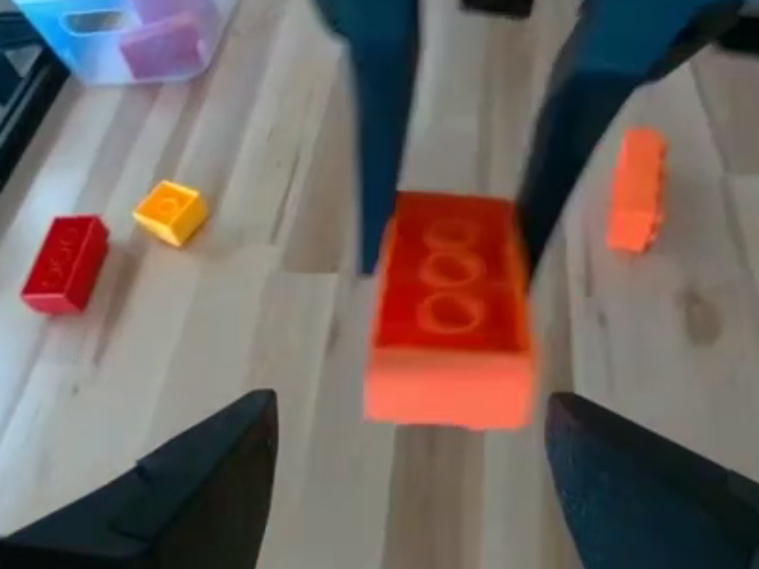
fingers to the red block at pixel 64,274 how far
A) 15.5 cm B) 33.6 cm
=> B) 33.6 cm
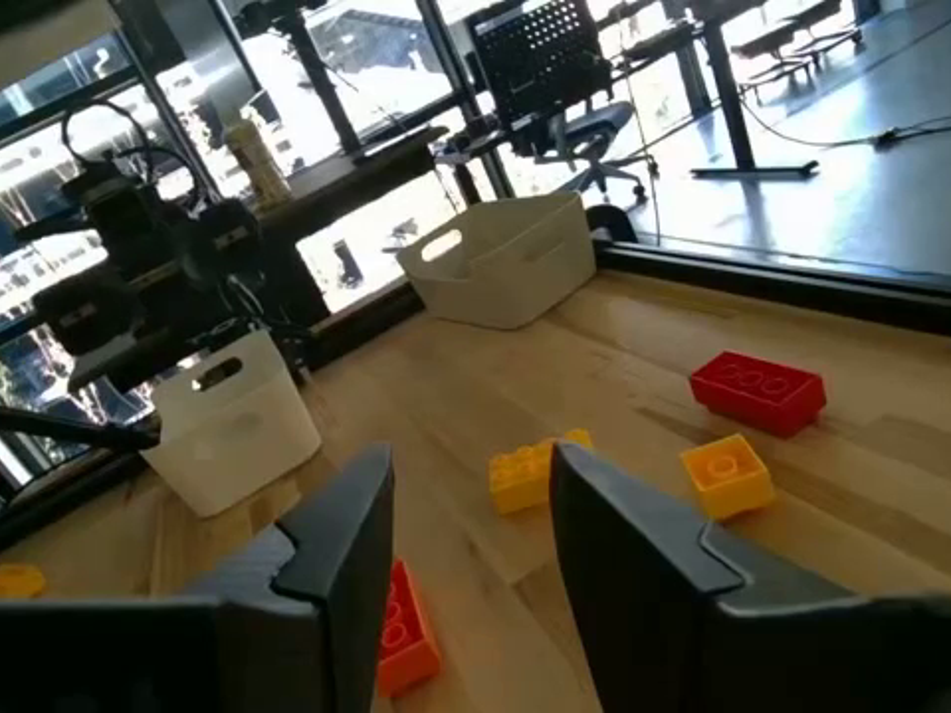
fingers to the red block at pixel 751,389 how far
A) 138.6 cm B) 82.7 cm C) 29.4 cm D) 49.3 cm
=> C) 29.4 cm
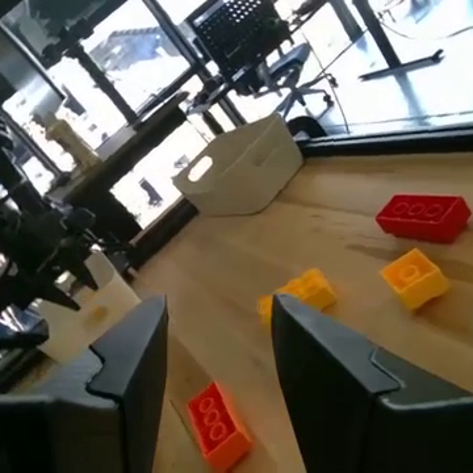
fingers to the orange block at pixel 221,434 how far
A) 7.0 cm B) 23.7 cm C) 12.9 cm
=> B) 23.7 cm
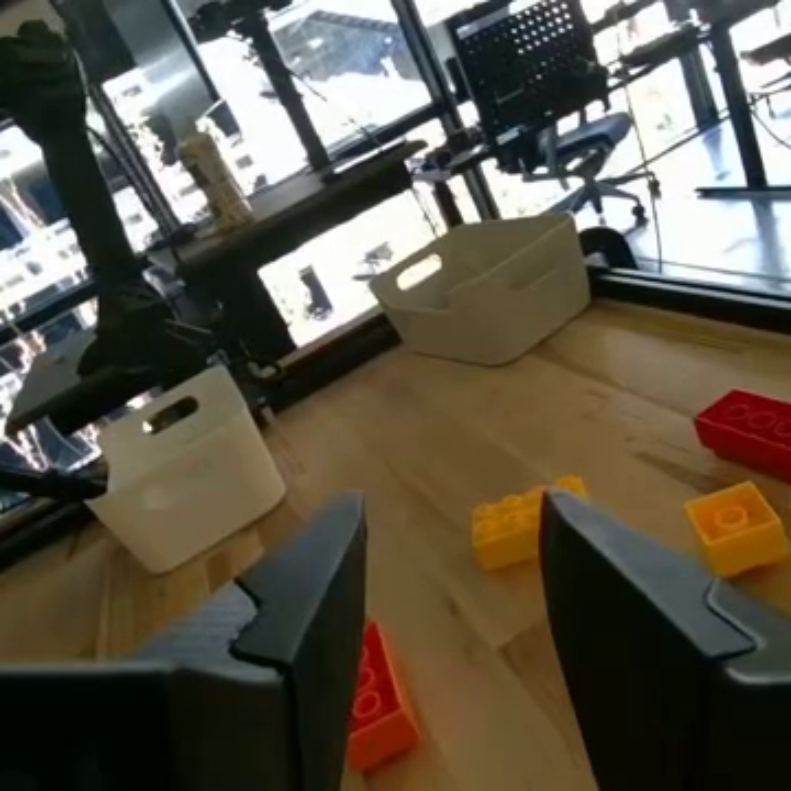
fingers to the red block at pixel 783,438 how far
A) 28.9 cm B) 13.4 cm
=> A) 28.9 cm
